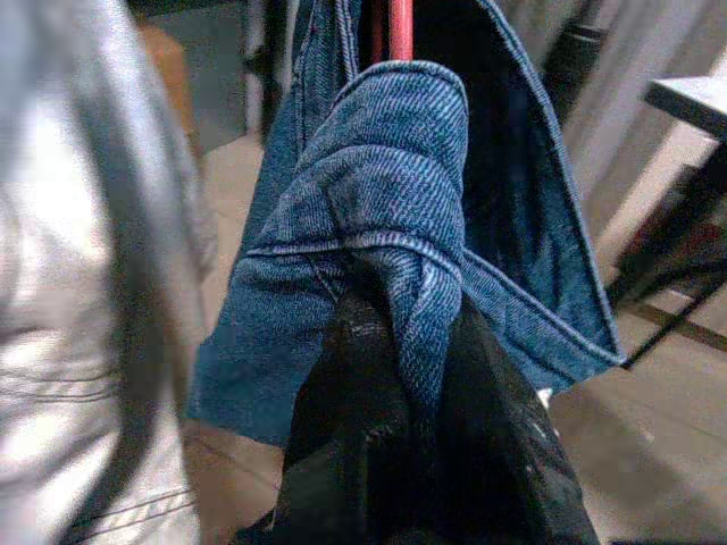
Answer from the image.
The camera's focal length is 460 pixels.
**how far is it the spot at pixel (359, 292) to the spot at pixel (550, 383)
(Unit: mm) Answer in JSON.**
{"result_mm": 77}

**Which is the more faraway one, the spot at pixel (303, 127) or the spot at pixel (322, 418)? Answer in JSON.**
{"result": "spot at pixel (303, 127)"}

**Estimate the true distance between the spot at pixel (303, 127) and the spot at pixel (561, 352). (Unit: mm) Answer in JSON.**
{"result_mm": 97}

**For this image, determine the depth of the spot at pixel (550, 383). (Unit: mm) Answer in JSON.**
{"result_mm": 130}

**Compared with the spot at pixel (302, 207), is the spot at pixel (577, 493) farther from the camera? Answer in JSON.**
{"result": false}

